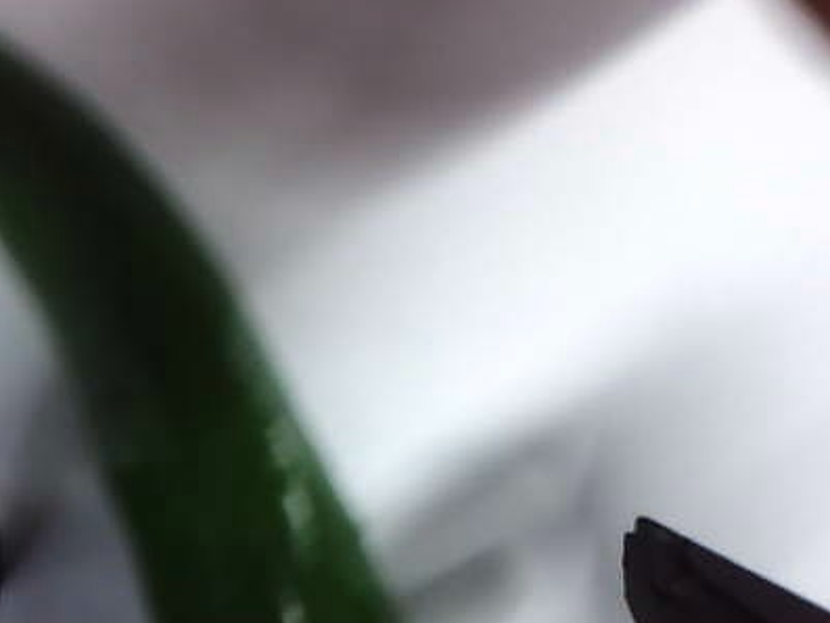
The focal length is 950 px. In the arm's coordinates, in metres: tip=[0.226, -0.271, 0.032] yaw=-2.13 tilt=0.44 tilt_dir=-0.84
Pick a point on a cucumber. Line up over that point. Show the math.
Cucumber: pixel (197, 467)
Where the gripper would land: (314, 555)
Offset right in the image ≈ -0.017 m
Offset up in the image ≈ 0.013 m
Image right, in the arm's axes = (cos(yaw), sin(yaw)) = (cos(-2.13), sin(-2.13)) = (-0.531, -0.848)
Image up, in the arm's axes = (-sin(yaw), cos(yaw)) = (0.848, -0.531)
Move = offset right × image right + offset up × image up = -0.017 × (-0.531, -0.848) + 0.013 × (0.848, -0.531) = (0.020, 0.008) m
Goal = tip + move = (0.226, -0.271) + (0.020, 0.008) = (0.246, -0.263) m
Distance to move = √(0.020² + 0.008²) = 0.022 m
Lined up to begin with (within 0.02 m)? 0.022 ≥ 0.02, so no
